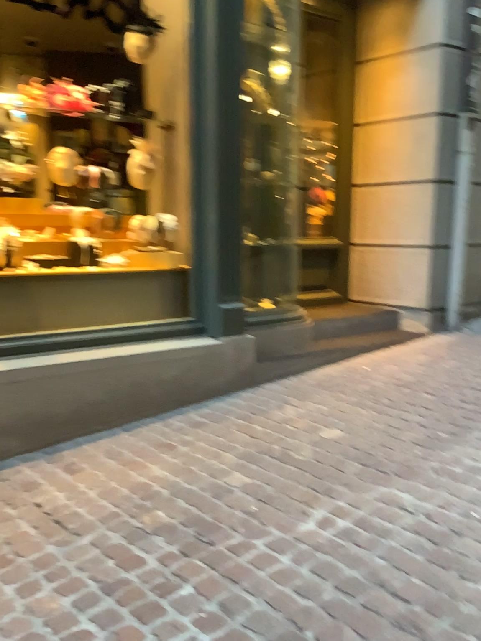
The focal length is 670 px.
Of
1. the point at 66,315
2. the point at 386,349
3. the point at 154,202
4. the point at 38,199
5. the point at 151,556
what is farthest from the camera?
the point at 386,349

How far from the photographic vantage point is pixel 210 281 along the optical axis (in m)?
3.88

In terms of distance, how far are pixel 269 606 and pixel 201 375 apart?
78.1 inches

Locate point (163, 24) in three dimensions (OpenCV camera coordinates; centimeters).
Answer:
(-46, -179, 412)

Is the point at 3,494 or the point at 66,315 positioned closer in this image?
the point at 3,494

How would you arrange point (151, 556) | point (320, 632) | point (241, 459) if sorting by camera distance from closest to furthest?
1. point (320, 632)
2. point (151, 556)
3. point (241, 459)

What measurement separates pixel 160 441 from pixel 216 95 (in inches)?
75.4

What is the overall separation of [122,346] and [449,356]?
2223 mm

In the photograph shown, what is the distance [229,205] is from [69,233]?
0.96 m

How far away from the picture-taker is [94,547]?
2.33m

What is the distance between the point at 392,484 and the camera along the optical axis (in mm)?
2694

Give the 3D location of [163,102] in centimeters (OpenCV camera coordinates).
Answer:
(-47, -135, 420)

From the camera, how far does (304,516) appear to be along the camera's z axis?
8.15 ft

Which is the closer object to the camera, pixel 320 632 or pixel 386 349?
pixel 320 632

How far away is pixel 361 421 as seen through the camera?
341cm

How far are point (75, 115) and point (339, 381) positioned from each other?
2.17 m

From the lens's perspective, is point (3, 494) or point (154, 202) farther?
point (154, 202)

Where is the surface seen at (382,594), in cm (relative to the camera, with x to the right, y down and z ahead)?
(43, 83, 198)

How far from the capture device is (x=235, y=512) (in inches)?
99.9

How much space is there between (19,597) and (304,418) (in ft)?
5.83

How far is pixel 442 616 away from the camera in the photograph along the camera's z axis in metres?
1.86

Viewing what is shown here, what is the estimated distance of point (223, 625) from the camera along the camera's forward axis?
1.88 m

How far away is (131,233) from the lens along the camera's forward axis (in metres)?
4.17
